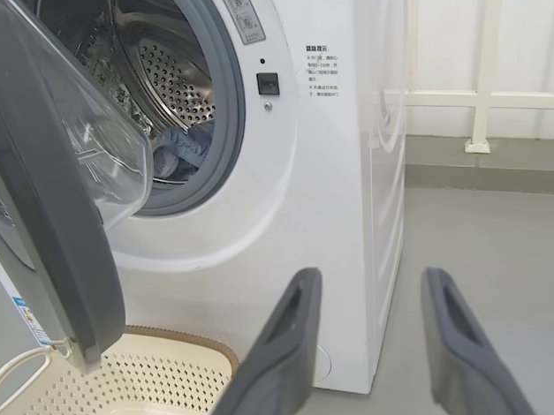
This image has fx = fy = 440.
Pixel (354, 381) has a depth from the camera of 57.0 centimetres.
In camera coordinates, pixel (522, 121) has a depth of 111.3 centimetres.
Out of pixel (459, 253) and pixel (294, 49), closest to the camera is pixel (294, 49).
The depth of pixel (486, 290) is 74.7 centimetres.
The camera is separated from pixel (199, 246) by 56.0 centimetres.
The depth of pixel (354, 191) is 42.6 centimetres.
